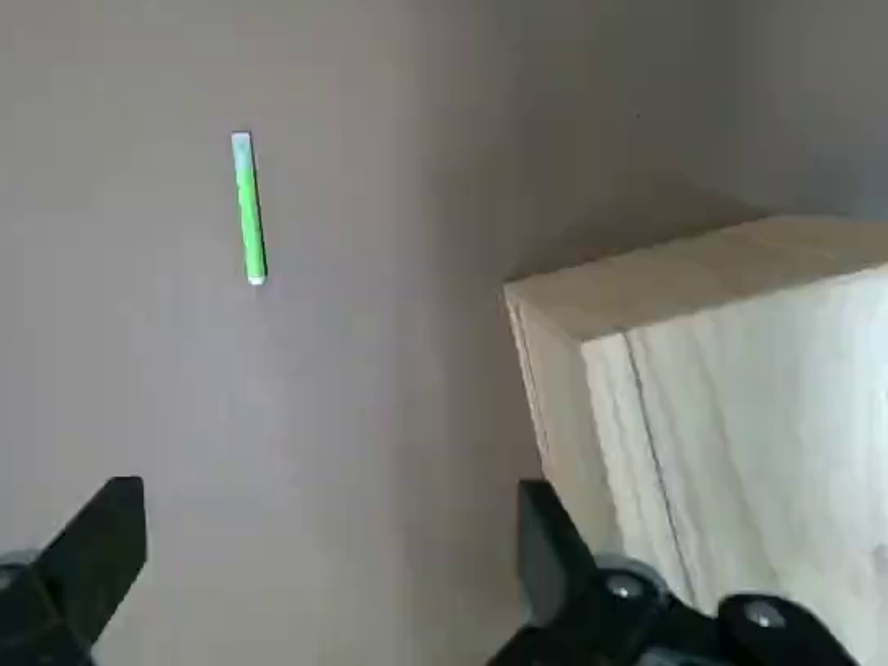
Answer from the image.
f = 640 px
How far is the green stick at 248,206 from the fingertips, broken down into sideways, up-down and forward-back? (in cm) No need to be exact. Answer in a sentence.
Move 10 cm to the left, 7 cm up and 42 cm forward.

